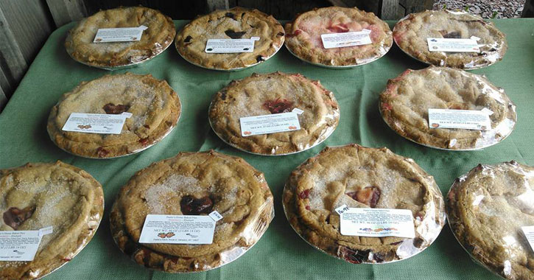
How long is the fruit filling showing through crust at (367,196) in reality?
About 50 millimeters
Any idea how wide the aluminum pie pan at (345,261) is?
About 202 millimeters
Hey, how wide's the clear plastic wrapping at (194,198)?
About 239 millimeters
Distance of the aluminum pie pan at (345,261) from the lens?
About 715 millimeters
